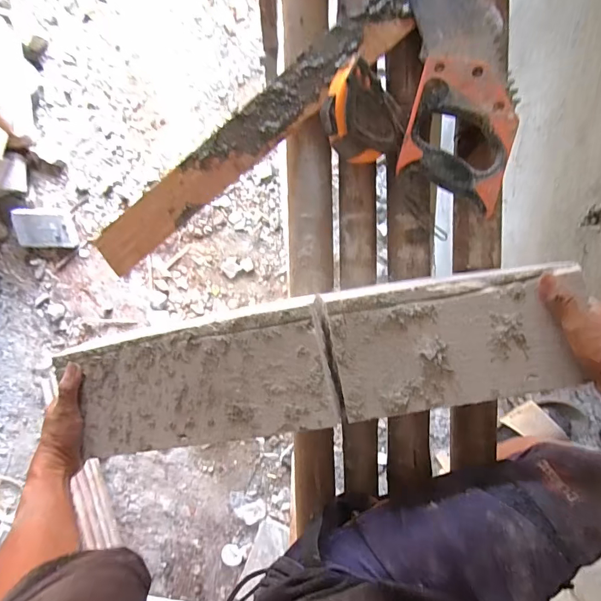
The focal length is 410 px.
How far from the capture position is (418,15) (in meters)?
0.450

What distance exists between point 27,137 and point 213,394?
7.907 ft

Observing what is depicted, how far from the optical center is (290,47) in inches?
19.37

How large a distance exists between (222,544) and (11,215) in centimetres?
220.6

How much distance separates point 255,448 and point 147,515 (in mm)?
768

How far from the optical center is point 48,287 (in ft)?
7.836

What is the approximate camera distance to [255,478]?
7.794ft

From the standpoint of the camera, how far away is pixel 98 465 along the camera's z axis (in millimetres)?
2265

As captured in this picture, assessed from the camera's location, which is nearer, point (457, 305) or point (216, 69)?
point (457, 305)

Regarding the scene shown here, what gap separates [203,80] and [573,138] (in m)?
1.961

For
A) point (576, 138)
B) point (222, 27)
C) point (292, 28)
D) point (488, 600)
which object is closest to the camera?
point (488, 600)

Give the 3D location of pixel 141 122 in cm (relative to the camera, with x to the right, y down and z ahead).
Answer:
(-88.5, -99.1, 231.7)

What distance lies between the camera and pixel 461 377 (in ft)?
1.345

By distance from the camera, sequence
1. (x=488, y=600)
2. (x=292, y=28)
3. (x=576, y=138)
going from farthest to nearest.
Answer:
(x=576, y=138) → (x=292, y=28) → (x=488, y=600)

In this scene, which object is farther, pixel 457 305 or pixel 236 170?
pixel 236 170

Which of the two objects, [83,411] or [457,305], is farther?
[83,411]

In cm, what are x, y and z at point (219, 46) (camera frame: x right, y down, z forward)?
(-42.8, -133.6, 220.8)

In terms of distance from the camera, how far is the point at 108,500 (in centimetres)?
225.2

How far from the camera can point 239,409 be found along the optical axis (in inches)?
17.46

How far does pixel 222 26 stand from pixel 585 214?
2.127 m

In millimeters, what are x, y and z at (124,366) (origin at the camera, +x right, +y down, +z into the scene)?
(-207, 79, 476)

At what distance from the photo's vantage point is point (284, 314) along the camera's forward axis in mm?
424
